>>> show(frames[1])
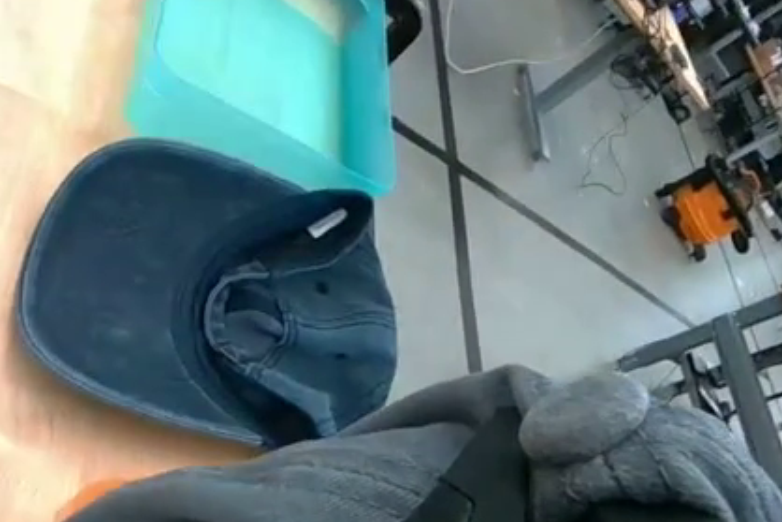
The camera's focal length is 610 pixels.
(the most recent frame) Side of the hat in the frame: left.
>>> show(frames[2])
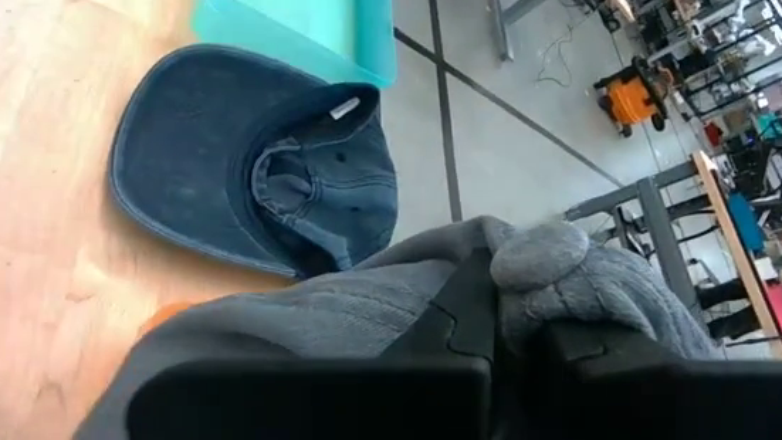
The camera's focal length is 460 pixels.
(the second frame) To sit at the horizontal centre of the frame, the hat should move right.
